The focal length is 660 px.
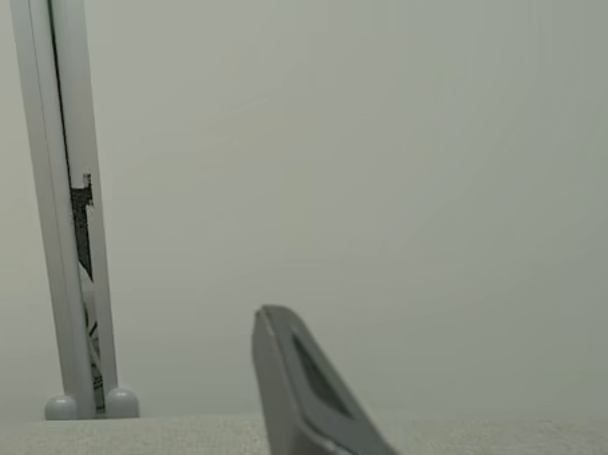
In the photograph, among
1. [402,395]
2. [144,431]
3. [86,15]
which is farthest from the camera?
[402,395]

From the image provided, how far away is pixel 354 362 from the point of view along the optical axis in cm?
78.8

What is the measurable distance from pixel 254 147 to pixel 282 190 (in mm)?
55

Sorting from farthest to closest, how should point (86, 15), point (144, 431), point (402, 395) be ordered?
point (402, 395), point (86, 15), point (144, 431)

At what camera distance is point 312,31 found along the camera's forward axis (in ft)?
2.268

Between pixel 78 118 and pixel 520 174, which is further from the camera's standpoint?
pixel 520 174

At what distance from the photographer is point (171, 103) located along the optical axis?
0.679m

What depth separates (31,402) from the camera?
71.2cm

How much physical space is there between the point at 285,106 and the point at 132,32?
17.2 centimetres

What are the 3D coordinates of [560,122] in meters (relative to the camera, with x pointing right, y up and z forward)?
(0.248, 0.104, 0.765)

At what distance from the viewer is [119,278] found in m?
0.713

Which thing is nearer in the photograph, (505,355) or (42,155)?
(42,155)

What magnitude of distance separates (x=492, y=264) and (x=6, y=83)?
1.810 ft

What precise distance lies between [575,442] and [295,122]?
1.263 feet

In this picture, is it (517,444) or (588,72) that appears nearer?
(517,444)

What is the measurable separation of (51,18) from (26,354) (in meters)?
0.369

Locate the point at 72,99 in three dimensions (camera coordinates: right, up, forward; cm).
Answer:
(-23.4, 13.6, 65.7)

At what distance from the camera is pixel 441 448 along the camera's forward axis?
450 mm

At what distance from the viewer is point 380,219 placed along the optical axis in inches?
29.70

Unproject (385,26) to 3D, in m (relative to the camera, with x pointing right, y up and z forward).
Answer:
(0.074, 0.197, 0.705)

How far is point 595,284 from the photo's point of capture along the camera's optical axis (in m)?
0.820

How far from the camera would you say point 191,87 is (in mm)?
680

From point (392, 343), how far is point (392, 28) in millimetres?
338
